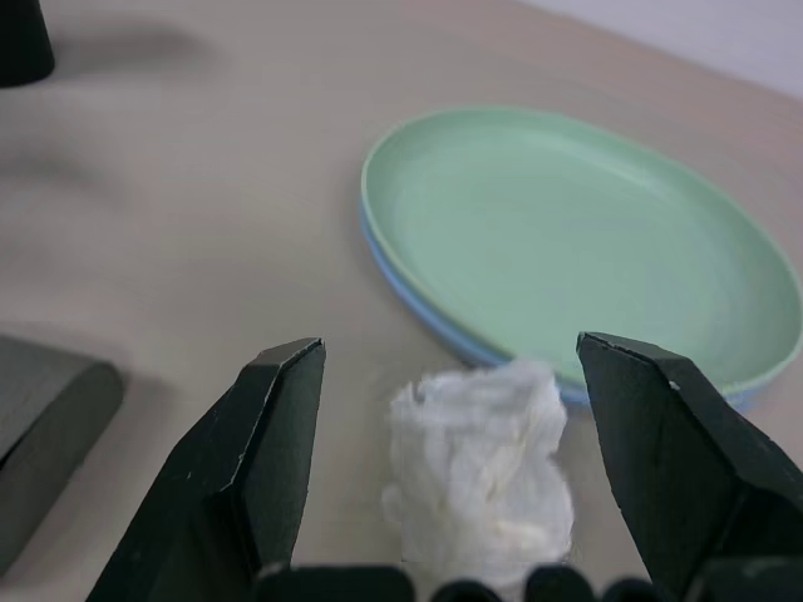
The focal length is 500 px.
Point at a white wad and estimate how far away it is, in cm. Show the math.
Pixel: (483, 470)
Edge pixels: (383, 491), (564, 477)
Apparent size = √((564 - 383)² + (491 - 477)²) = 182 px
True size ≈ 4.5 cm
Depth = focal length · true size / apparent size = 500 · 4.5 / 182 = 12.4 cm
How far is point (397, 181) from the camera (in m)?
0.234
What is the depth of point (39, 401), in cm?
12.2
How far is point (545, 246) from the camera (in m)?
0.241
